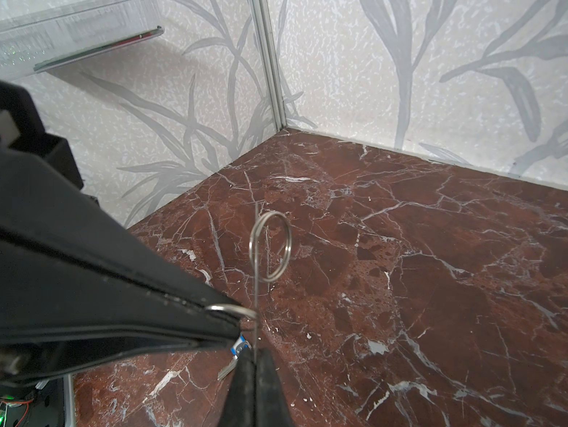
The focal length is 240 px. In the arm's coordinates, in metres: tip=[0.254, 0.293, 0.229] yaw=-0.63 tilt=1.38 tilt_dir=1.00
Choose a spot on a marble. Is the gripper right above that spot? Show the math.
Marble: pixel (435, 307)
Going straight down, the gripper lands at: (249, 359)
Error right in the image ≈ 0.176 m
Error up in the image ≈ 0.127 m
Image right, in the arm's axes = (cos(yaw), sin(yaw)) = (cos(-0.63), sin(-0.63)) = (0.808, -0.589)
Image up, in the arm's axes = (-sin(yaw), cos(yaw)) = (0.589, 0.808)
Move = error right × image right + error up × image up = 0.176 × (0.808, -0.589) + 0.127 × (0.589, 0.808) = (0.217, -0.001) m
New position = tip + move = (0.254, 0.293) + (0.217, -0.001) = (0.471, 0.292) m
Length of the move = √(0.217² + (-0.001)²) = 0.217 m
Lined up (within 0.02 m)? 0.217 ≥ 0.02, so no
